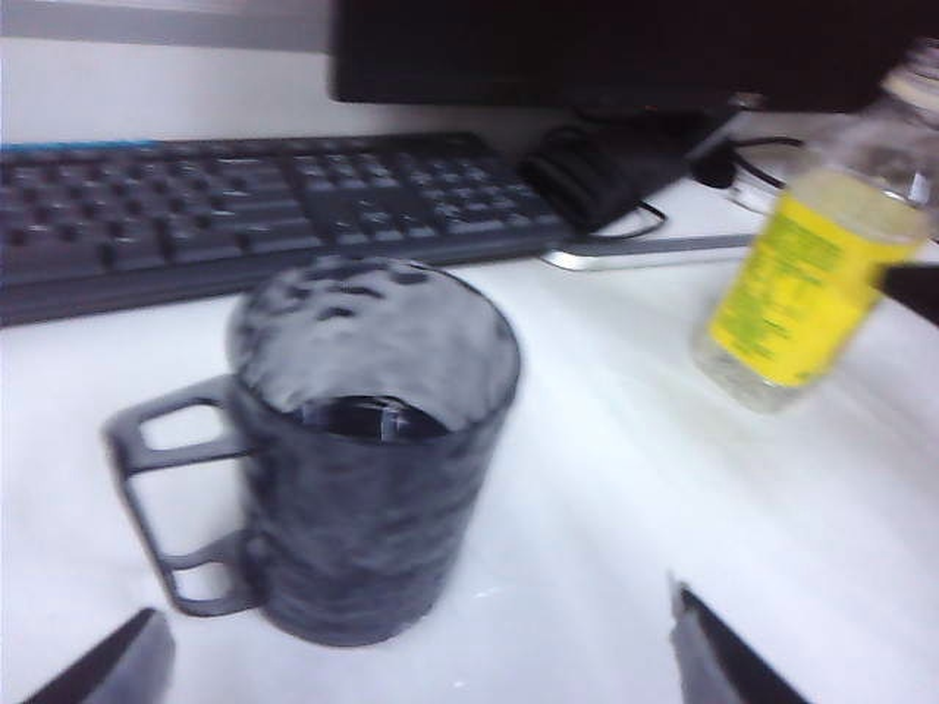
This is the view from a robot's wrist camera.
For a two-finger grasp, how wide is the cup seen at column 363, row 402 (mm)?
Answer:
About 82 millimetres.
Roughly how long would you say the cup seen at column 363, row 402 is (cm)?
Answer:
Looks like 11.6 centimetres.
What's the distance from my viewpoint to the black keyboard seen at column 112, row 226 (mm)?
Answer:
About 312 millimetres from the camera.
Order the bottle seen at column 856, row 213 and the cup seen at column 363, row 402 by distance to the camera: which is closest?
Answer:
Looks like the cup.
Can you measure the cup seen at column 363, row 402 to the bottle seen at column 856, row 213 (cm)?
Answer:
I get 21.1 centimetres.
